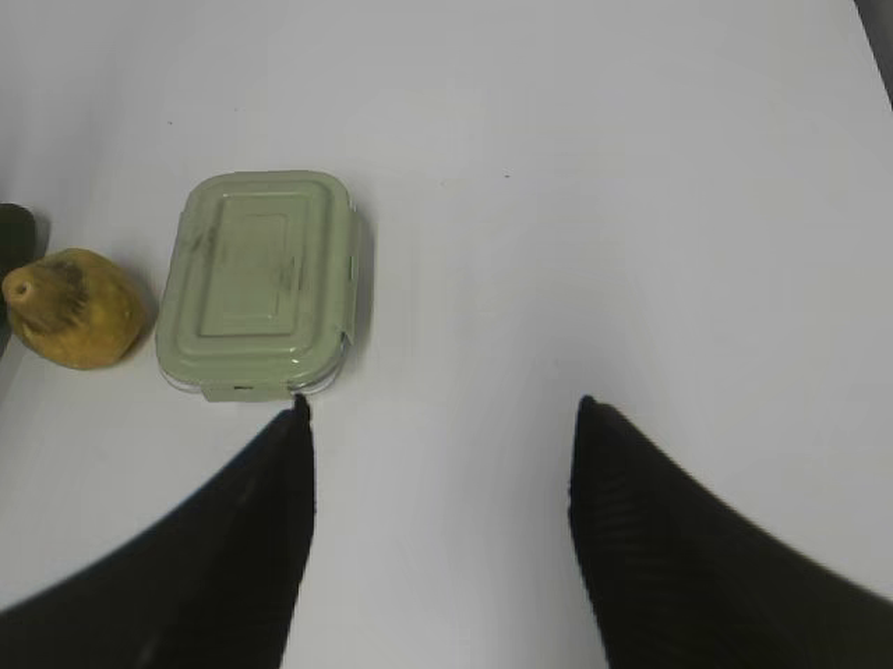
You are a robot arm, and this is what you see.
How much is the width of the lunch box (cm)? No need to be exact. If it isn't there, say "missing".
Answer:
~11 centimetres
